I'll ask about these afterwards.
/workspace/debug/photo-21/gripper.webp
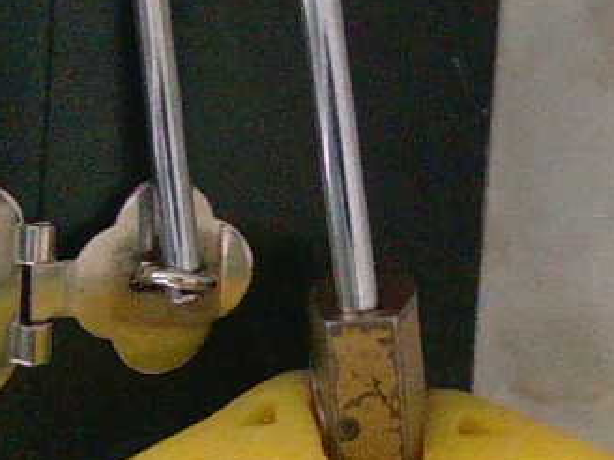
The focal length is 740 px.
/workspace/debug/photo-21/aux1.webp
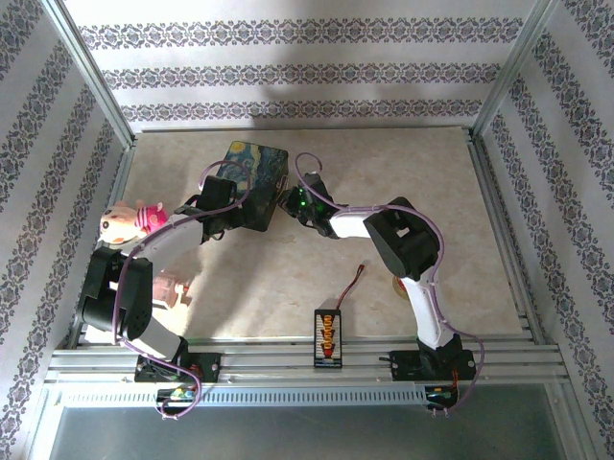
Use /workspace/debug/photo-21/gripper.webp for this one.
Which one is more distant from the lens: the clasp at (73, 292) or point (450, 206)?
point (450, 206)

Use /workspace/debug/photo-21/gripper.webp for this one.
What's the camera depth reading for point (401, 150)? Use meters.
0.104

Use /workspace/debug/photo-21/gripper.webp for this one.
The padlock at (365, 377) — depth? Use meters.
0.076

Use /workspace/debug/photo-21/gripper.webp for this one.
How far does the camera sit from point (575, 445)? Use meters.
0.076

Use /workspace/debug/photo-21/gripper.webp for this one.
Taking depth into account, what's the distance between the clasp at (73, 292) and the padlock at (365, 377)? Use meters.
0.034

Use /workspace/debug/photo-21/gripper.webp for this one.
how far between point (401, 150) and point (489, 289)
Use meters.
0.031

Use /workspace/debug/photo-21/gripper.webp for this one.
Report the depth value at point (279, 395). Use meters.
0.090

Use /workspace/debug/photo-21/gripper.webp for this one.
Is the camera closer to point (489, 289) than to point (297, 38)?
No.

